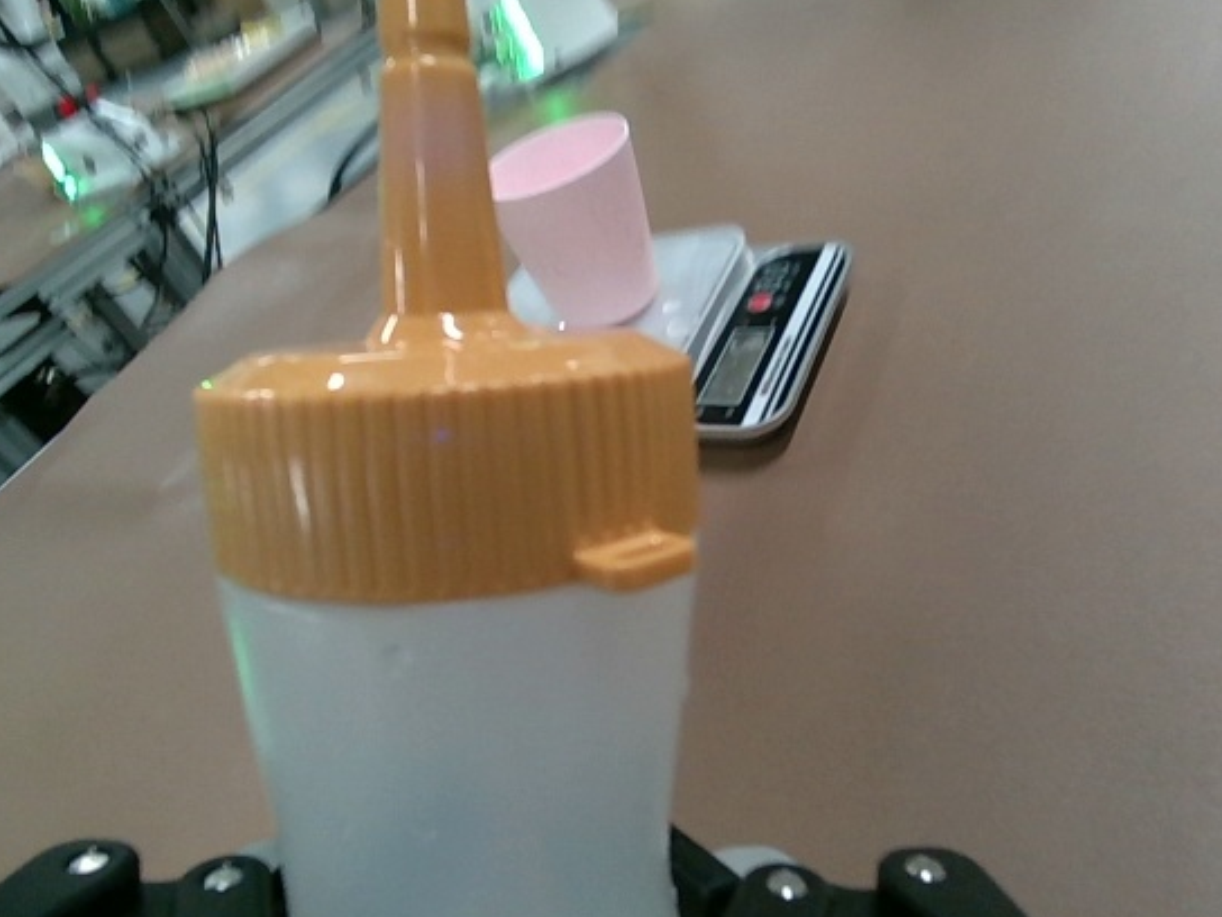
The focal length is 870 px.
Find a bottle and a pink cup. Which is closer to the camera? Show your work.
Bottle: pixel (454, 500), depth: about 7.6 cm
Pink cup: pixel (573, 225), depth: about 39.6 cm
Depths: 7.6 < 39.6
Closer to the camera: bottle
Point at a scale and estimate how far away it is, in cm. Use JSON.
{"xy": [749, 311], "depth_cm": 43.7}
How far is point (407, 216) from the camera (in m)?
0.092
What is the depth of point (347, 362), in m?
0.079
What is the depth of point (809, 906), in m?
0.105
